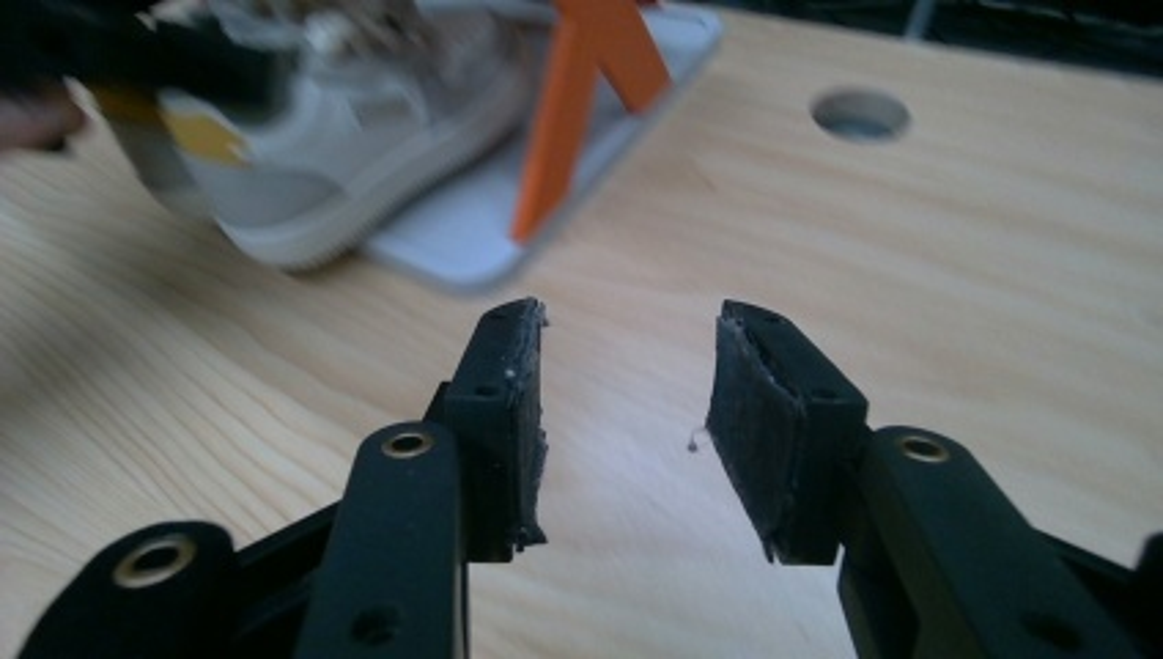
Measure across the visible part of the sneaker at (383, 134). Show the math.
Actual size ≈ 13.3 cm
Endpoints: (171, 134), (506, 134)
Apparent size = 506 - 171 = 335 px
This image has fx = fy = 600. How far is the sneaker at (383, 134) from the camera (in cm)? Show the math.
Distance = focal length × actual size / apparent size = 600 × 13.3 / 335 = 23.8 cm
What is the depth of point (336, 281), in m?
0.27
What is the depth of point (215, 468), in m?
0.22
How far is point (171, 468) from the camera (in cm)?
21.9
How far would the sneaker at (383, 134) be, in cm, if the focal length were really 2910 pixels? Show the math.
Distance = focal length × actual size / apparent size = 2910 × 13.3 / 335 = 115.5 cm
